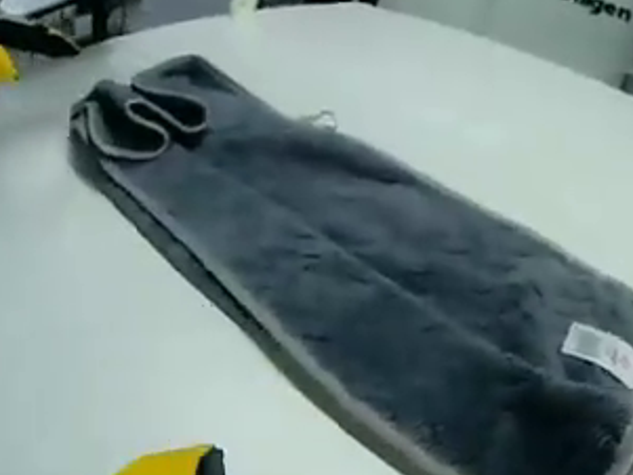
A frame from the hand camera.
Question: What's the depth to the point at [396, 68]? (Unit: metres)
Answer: It's roughly 0.647 m from the lens.

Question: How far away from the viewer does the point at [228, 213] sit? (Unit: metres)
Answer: Somewhere near 0.290 m.

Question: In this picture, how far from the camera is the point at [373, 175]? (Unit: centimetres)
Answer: Approximately 34.9 cm.

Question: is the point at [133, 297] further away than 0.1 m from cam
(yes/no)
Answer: yes

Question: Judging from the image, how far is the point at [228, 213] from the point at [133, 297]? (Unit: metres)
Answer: roughly 0.082 m

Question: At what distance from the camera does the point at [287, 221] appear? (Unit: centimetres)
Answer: Looks like 28.3 cm.

